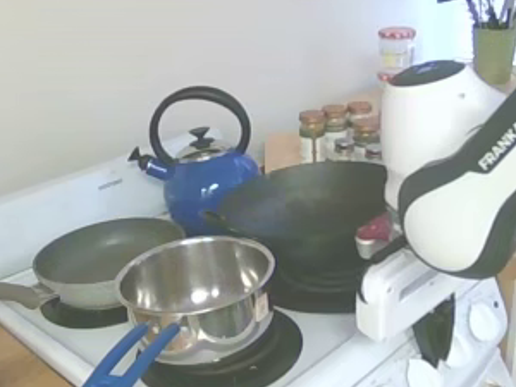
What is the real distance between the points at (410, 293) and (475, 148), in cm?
23.4
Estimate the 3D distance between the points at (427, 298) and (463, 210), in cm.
22.2
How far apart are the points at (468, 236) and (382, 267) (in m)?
0.165
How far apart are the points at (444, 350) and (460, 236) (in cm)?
30.3
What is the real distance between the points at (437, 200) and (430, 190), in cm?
1.0
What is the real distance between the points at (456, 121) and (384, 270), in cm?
15.9
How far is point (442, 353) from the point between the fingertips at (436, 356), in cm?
1.5
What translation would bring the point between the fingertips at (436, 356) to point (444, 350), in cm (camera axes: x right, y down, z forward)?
0.6, -1.1, -1.4
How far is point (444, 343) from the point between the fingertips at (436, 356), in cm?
2.8
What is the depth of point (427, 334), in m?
0.735
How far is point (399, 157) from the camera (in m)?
0.616
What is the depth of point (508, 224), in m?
0.478
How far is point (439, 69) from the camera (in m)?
0.595
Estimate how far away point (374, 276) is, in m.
0.644
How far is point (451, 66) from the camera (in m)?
0.594
